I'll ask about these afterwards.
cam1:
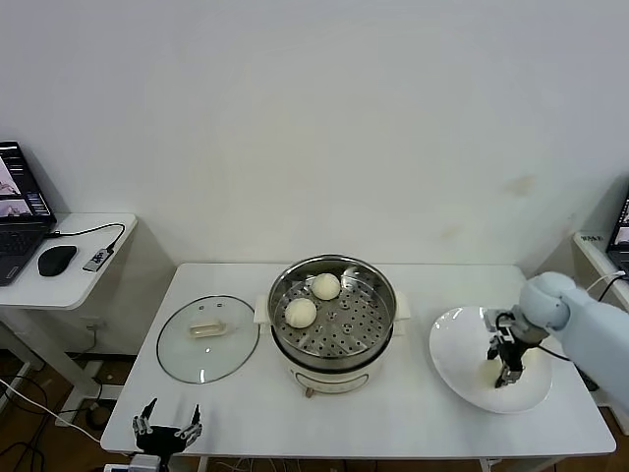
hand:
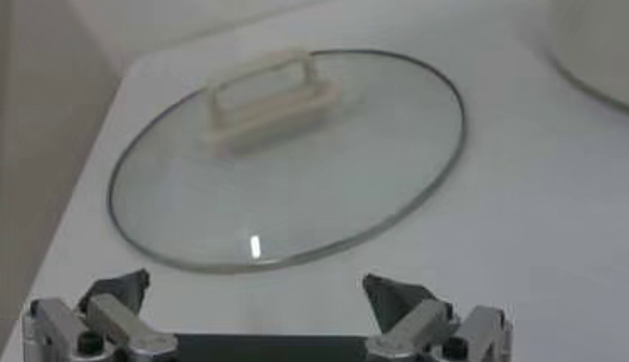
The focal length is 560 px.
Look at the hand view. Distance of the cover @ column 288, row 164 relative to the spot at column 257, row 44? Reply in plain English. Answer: The spot at column 257, row 44 and the cover @ column 288, row 164 are 25 cm apart.
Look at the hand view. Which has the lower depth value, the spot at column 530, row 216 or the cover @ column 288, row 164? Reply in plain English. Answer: Measured from the camera, the closer of the spot at column 530, row 216 and the cover @ column 288, row 164 is the spot at column 530, row 216.
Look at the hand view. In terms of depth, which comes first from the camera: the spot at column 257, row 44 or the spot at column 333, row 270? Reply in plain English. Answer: Out of the spot at column 257, row 44 and the spot at column 333, row 270, closest to the camera is the spot at column 333, row 270.
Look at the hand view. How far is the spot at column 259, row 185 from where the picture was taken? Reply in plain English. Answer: The spot at column 259, row 185 lies at roughly 39 cm from the camera.
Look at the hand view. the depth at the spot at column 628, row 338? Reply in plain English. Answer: In camera coordinates, the spot at column 628, row 338 has a depth of 26 cm.
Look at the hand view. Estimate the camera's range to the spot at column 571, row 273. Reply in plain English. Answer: The range from the camera to the spot at column 571, row 273 is 29 cm.
